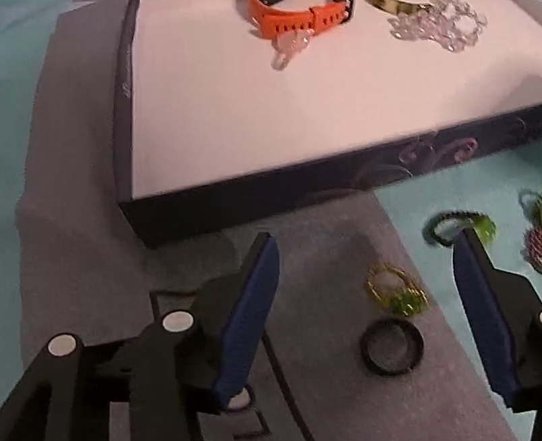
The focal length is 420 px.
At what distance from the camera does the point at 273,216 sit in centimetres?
17.0

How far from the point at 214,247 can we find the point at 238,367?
84 mm

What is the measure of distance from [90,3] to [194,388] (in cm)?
33.8

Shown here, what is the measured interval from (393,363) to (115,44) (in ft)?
0.800

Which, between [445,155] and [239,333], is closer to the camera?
[239,333]

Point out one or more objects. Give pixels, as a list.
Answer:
- rubbery orange watch (298, 3)

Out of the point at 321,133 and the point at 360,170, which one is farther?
the point at 321,133

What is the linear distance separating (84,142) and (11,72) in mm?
120

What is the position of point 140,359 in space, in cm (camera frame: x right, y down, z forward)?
(-2.6, 2.8, 7.6)

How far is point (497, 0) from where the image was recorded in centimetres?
25.7

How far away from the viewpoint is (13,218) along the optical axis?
0.178 m

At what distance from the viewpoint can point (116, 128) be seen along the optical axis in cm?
16.3

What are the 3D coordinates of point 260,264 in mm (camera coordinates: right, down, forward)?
(-3, 12, 109)

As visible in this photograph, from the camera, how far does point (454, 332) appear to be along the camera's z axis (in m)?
0.139

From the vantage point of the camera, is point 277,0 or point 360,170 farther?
point 277,0

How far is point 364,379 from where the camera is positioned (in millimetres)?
135

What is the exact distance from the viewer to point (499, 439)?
0.115 meters

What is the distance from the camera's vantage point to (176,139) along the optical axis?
0.640 ft
